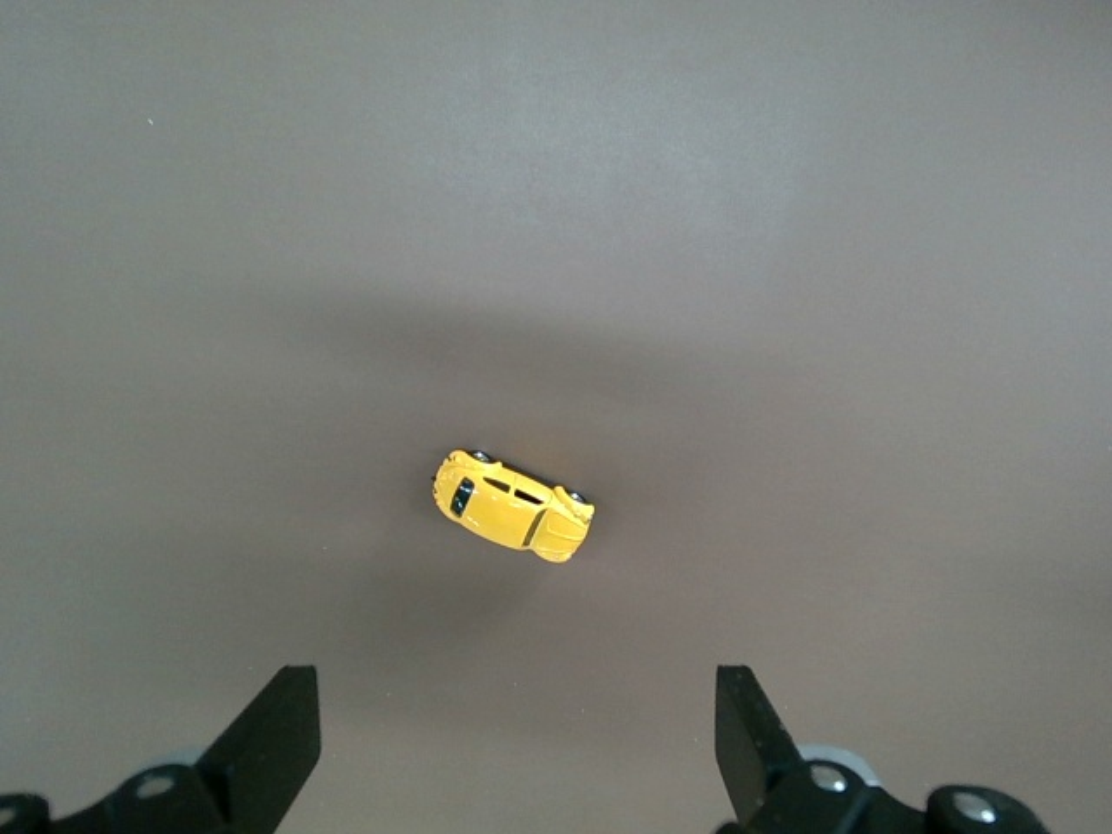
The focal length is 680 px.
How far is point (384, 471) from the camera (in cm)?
45.3
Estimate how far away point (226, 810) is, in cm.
9.1
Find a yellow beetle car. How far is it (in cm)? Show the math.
Pixel: (492, 499)
Endpoints: (436, 474), (584, 538)
Size in the image = sqrt((584 - 436)^2 + (538 - 474)^2) = 161 px
Actual size: about 10.5 cm
Distance = focal length * actual size / size in the image = 680 * 10.5 / 161 = 44.3 cm
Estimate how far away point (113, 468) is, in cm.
45.0
